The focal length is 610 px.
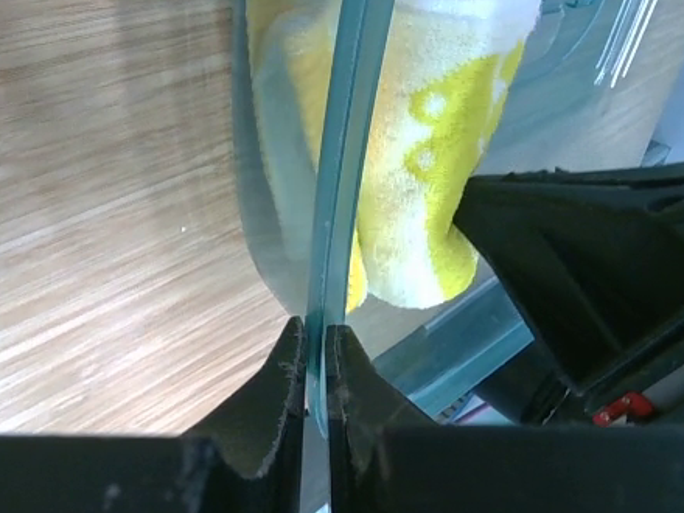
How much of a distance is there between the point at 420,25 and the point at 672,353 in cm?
10.8

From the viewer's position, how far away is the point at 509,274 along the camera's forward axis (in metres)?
0.207

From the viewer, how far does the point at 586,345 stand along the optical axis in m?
0.192

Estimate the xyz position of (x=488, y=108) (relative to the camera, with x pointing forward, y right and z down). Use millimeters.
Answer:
(181, 43, -44)

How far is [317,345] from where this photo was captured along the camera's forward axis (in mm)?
139

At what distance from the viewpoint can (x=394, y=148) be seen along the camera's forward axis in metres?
0.179

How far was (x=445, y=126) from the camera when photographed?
176 millimetres

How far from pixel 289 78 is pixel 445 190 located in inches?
2.42

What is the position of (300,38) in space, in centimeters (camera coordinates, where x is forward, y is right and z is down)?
(15.7, -1.1, -5.6)

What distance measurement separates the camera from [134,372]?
8.51 inches

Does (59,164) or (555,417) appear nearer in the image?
(59,164)

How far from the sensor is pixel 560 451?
3.3 centimetres

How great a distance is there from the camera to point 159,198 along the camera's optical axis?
185 mm

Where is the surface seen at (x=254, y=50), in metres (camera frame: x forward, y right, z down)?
(0.171, -0.025, -0.058)

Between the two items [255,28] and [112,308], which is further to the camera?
[112,308]

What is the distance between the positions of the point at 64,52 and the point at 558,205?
0.463ft

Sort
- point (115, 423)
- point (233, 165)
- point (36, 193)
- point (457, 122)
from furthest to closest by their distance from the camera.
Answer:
1. point (115, 423)
2. point (233, 165)
3. point (457, 122)
4. point (36, 193)

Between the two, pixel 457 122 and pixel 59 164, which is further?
pixel 457 122

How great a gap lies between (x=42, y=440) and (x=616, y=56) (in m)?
0.403

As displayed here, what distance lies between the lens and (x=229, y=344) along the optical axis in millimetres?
248

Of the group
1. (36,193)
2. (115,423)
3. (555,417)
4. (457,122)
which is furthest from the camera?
(555,417)

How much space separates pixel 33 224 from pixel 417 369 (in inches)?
10.86
